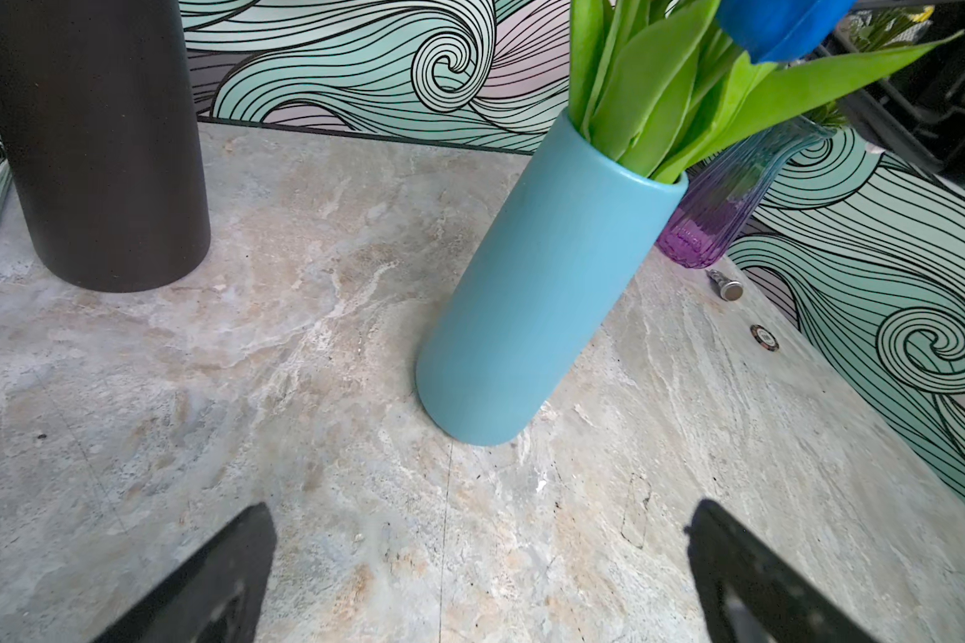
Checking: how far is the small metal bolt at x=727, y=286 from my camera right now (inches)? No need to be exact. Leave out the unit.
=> 24
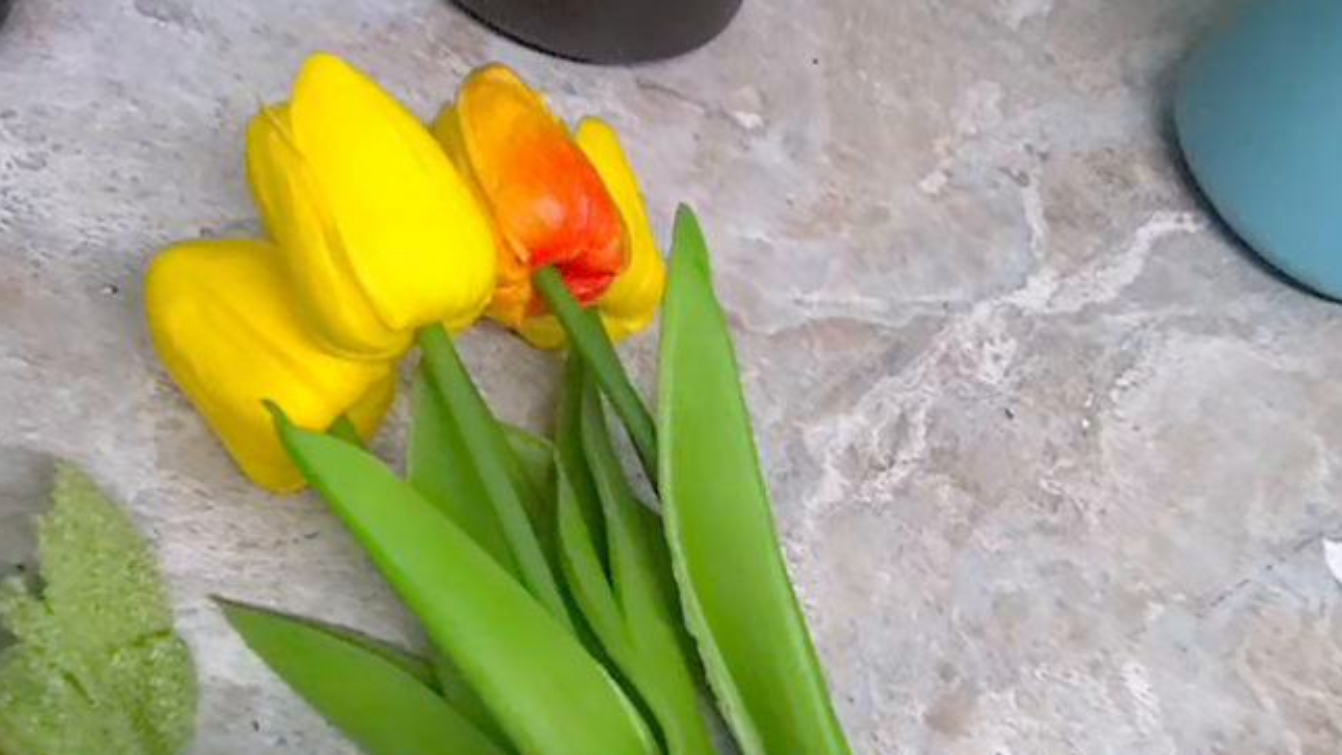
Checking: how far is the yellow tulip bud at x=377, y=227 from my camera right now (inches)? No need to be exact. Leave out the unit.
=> 9
